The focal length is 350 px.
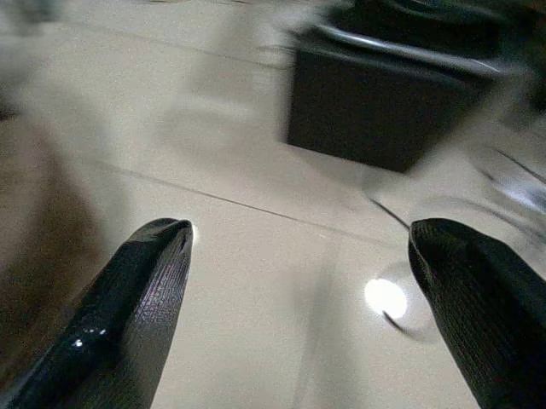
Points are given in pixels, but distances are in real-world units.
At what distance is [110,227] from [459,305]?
908 mm

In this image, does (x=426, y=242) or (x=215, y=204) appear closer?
(x=426, y=242)

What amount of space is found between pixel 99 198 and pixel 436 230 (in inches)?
37.62

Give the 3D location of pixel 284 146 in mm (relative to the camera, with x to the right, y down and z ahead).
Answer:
(37, -164, 1008)

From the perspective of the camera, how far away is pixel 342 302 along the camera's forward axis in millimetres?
792

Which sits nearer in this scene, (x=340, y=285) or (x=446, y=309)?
(x=446, y=309)

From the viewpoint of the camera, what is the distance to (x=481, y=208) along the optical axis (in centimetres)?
90.6

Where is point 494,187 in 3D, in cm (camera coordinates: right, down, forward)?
(57.8, -4.2, 90.2)

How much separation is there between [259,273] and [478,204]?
0.60 meters

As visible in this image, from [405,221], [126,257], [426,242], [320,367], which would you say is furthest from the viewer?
[405,221]

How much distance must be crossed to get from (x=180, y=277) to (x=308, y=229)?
0.79 metres

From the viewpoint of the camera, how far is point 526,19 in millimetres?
839

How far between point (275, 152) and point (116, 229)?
1.536 ft

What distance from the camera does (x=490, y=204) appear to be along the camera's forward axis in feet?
2.98

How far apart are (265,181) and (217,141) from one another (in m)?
0.20

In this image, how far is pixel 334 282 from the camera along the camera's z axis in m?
0.81

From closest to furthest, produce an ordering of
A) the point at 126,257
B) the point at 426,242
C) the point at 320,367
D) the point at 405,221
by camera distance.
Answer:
the point at 126,257 < the point at 426,242 < the point at 320,367 < the point at 405,221

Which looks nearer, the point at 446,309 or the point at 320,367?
the point at 446,309

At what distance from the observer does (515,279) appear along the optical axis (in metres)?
0.07

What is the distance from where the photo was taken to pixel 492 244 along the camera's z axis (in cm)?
7.3

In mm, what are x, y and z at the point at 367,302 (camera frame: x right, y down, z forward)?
(217, 227, 791)

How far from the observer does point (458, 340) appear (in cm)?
8.0

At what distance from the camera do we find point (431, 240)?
0.302 ft
